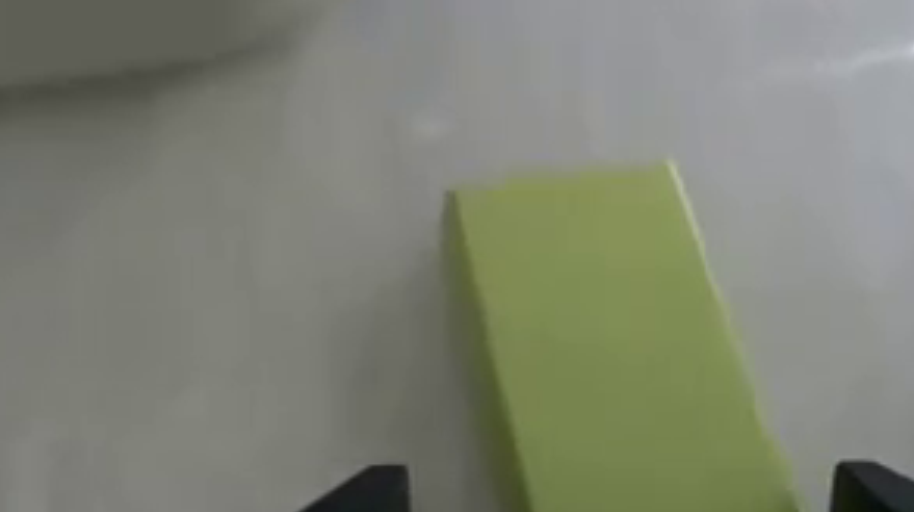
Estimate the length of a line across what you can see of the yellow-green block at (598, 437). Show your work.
Physical size ~ 2.9 cm
Opposite edges: (510, 463), (752, 392)
Apparent size = sqrt((752 - 510)**2 + (463 - 392)**2) = 252 px
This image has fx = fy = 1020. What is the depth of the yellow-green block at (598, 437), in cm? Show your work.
Distance from the camera = focal length * physical size / apparent size = 1020 * 2.9 / 252 = 11.7 cm
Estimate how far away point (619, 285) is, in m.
0.117
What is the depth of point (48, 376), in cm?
12.3
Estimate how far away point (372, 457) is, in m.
0.124
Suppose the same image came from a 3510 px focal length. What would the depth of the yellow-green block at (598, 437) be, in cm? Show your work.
Distance from the camera = focal length * physical size / apparent size = 3510 * 2.9 / 252 = 40.4 cm
